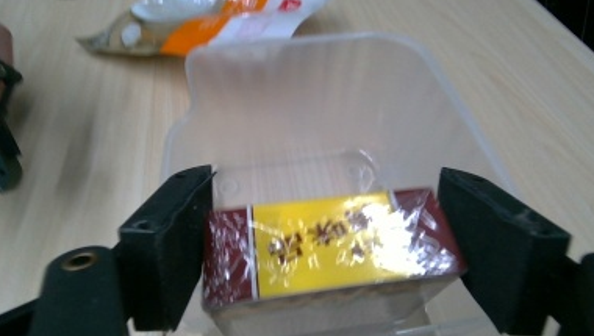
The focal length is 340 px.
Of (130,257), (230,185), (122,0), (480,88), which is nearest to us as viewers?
(130,257)

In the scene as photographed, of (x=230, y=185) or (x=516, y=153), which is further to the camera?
(x=516, y=153)

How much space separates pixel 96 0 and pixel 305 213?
414 mm

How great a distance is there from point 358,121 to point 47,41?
314 mm

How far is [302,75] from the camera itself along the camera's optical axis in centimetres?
19.6

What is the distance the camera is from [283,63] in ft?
0.616

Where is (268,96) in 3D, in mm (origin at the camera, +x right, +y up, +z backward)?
(-17, 43, -203)

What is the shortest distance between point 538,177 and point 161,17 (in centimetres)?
33.1

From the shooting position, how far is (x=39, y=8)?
0.354 m

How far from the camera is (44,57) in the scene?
309mm

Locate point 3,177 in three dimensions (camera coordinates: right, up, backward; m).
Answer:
(-0.162, -0.005, -0.183)

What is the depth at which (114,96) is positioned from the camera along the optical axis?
0.924 ft

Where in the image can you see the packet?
[327, 246]

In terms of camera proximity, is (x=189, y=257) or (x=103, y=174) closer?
(x=189, y=257)

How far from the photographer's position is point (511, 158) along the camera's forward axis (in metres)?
0.253

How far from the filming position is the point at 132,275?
0.210 feet

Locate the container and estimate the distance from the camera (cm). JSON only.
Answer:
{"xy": [311, 92], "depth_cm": 20.6}

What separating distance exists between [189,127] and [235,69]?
4.5 centimetres

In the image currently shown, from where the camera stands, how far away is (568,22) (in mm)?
1127
